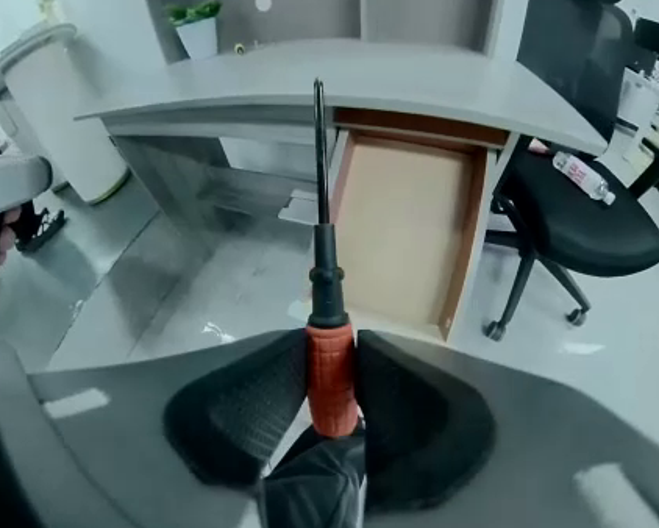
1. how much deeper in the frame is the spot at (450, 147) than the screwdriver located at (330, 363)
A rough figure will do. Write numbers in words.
seventeen centimetres
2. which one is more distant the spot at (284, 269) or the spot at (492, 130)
the spot at (284, 269)
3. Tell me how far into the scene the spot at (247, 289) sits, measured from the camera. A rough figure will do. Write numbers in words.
ninety-one centimetres
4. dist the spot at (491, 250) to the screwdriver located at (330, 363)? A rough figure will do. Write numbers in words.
one hundred ten centimetres
